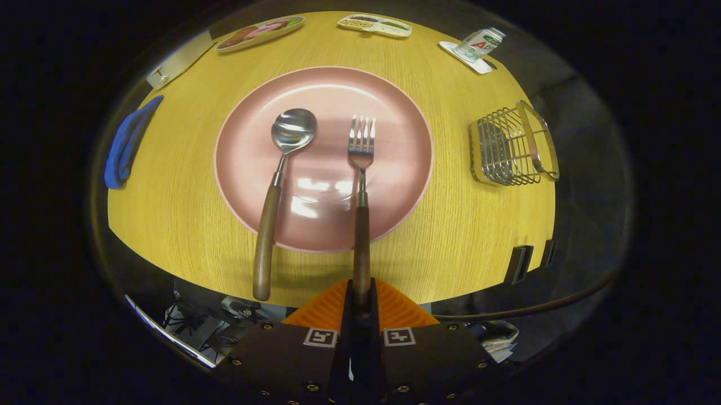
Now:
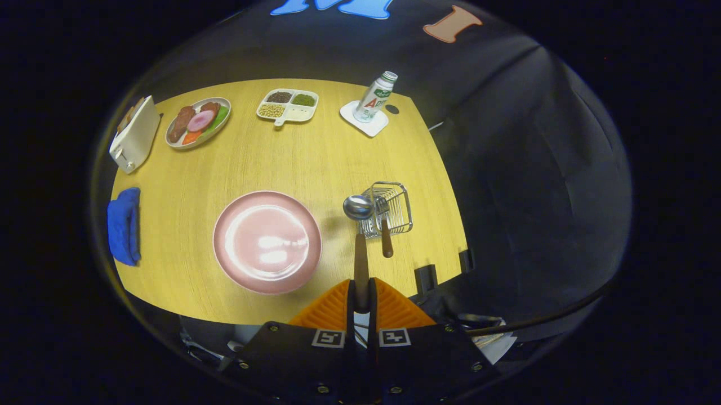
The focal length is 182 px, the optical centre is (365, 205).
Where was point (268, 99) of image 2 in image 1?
[351, 18]
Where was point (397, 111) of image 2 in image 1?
[496, 68]
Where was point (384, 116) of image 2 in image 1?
[486, 65]
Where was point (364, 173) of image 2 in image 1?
[476, 101]
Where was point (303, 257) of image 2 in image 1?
[384, 185]
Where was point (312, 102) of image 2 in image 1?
[405, 29]
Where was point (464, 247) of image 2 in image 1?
[550, 236]
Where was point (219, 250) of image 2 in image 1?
[225, 149]
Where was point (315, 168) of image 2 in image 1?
[416, 74]
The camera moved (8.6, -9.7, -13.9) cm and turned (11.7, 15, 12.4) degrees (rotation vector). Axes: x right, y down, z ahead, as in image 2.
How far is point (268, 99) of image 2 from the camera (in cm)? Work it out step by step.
Same point in image 1: (351, 18)
Lens distortion: too large to triangulate
Depth ≈ 36.3 cm
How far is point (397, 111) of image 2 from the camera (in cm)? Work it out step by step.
Same point in image 1: (496, 68)
Lens distortion: too large to triangulate
Depth ≈ 59.4 cm
